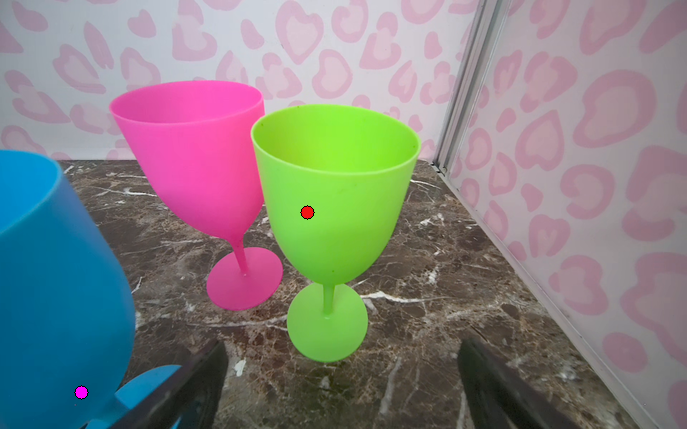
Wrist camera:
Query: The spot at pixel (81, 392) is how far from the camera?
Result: Roughly 3.4 in.
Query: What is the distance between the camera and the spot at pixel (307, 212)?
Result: Around 4.0 in.
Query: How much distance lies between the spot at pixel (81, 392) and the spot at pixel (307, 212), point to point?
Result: Straight line: 4.0 in.
